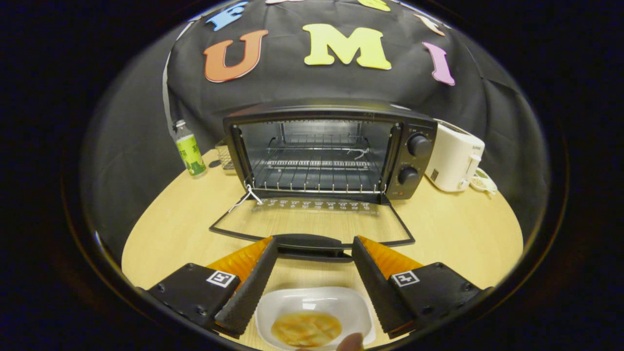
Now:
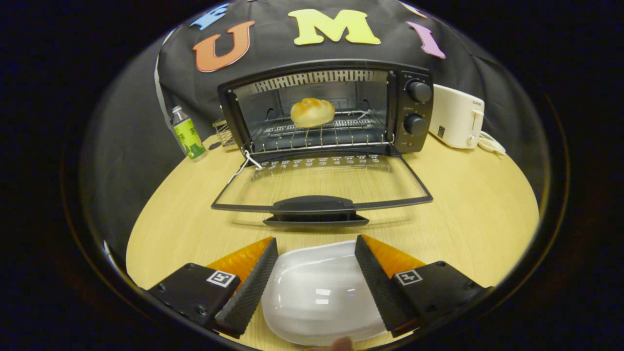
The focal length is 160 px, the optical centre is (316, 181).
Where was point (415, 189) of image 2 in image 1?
[399, 233]
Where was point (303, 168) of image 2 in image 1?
[300, 209]
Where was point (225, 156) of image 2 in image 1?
[225, 179]
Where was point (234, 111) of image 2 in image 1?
[238, 147]
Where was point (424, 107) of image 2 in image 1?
[421, 161]
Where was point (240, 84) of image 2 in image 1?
[246, 121]
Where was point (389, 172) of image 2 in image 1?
[377, 219]
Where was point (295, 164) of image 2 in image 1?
[292, 205]
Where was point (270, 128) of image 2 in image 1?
[271, 161]
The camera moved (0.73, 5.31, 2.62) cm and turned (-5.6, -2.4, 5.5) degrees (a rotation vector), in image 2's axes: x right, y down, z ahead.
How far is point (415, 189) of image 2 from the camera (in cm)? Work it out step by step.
Same point in image 1: (399, 233)
Lens distortion: too large to triangulate
Estimated depth ≈ 19.6 cm
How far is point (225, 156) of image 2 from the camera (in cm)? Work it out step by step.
Same point in image 1: (225, 179)
Lens distortion: too large to triangulate
Estimated depth ≈ 37.1 cm
